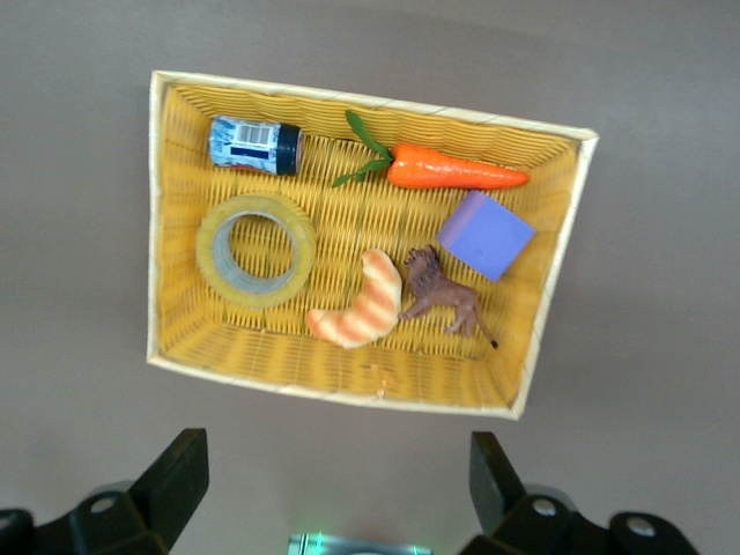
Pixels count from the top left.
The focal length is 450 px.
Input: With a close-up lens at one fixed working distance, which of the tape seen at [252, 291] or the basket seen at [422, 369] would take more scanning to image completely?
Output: the basket
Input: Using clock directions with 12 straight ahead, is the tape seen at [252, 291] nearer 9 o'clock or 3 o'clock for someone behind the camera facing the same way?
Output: 9 o'clock
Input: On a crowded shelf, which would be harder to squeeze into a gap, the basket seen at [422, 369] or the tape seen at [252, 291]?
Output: the basket
